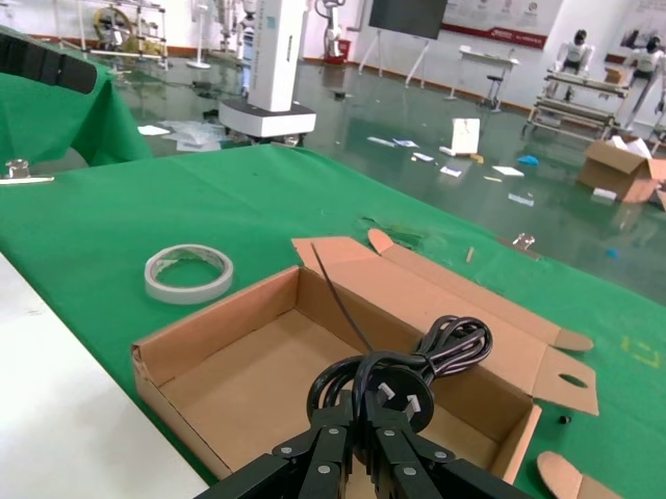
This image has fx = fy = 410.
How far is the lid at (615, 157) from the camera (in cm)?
357.4
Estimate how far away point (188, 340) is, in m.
0.325
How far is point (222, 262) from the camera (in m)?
0.464
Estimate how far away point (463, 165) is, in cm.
379.9
